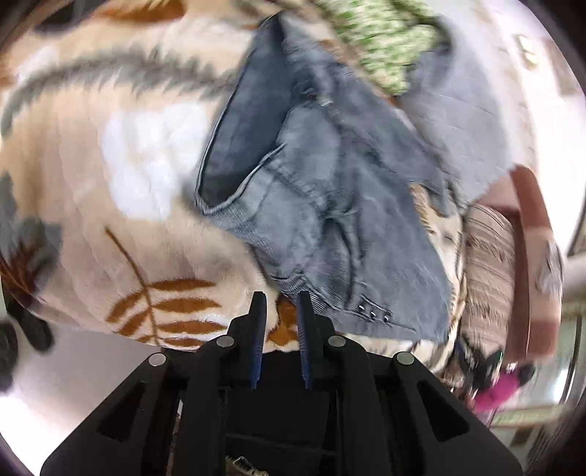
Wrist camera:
How far does the camera sit from the point at <439, 183>? I need it in centimeters. No need to be exact. Just the number.
Answer:
47
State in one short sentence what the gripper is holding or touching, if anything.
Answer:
The gripper appears to be at the edge of the grey-blue garment, but a firm hold isn't clear.
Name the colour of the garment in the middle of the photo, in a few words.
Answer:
Dark grey-blue.
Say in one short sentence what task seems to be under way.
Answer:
The gripper seems to be handling a piece of clothing laid on a bed.
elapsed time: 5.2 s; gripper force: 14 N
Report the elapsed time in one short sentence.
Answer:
The elapsed time is 5.2 s.
